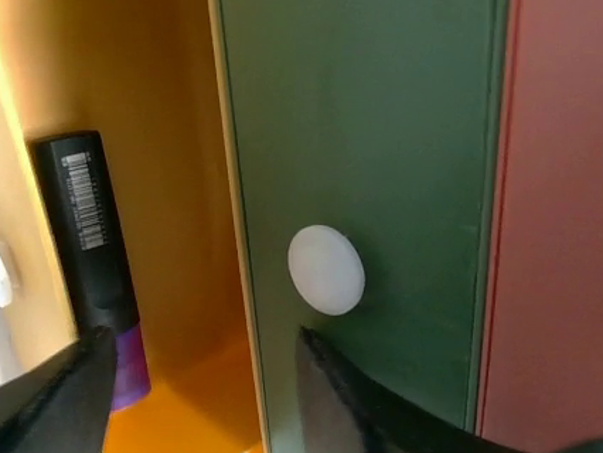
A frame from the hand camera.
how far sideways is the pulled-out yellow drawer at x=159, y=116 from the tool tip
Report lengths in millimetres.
left by 21

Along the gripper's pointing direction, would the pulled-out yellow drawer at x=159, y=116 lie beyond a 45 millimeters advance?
yes

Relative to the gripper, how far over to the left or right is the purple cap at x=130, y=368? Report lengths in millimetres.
left by 31

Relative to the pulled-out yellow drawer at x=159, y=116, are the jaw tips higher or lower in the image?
lower

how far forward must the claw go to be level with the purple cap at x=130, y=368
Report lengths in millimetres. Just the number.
26

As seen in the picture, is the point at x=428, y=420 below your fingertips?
yes

